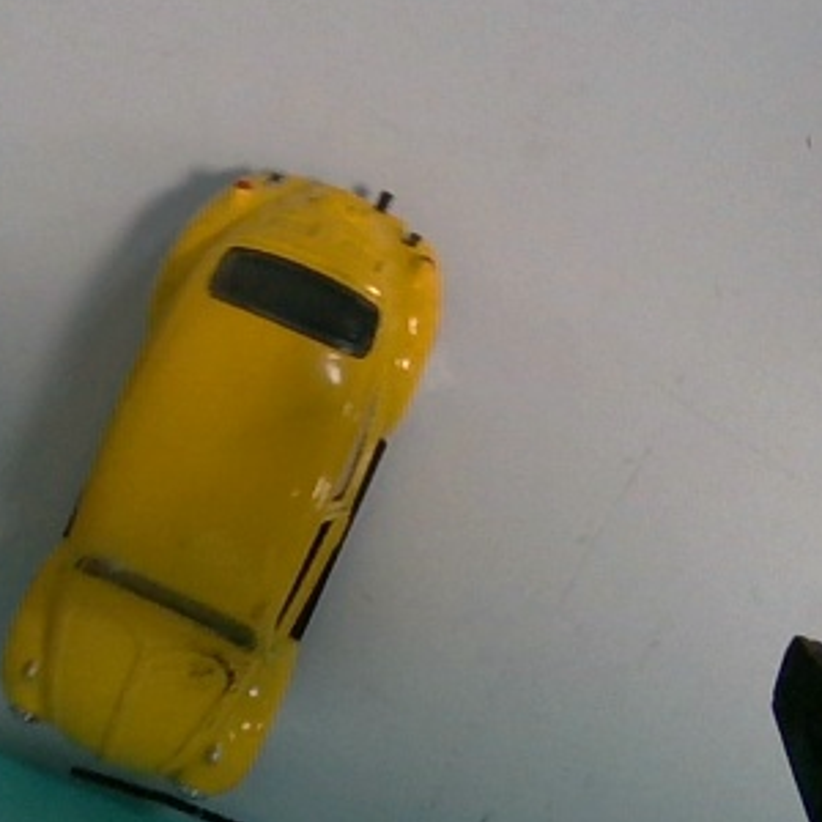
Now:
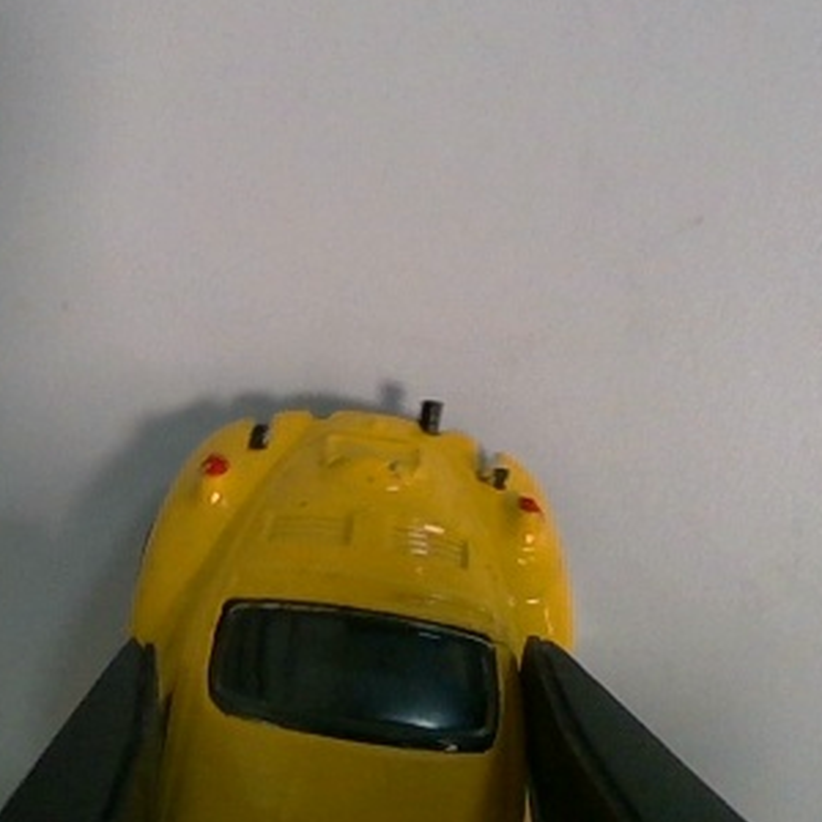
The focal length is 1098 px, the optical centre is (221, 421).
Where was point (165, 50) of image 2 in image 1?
out of view
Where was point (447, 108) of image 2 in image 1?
out of view
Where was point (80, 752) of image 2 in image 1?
on the gripper
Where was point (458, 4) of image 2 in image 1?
out of view
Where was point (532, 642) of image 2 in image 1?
on the gripper
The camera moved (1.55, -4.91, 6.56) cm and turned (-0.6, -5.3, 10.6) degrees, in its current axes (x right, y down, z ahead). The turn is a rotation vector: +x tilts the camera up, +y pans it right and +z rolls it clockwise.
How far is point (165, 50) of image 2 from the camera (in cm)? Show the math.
Same point in image 1: out of view, so can't triangulate
Depth: about 13.2 cm
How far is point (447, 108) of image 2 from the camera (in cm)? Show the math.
Same point in image 1: out of view, so can't triangulate
Depth: about 12.6 cm
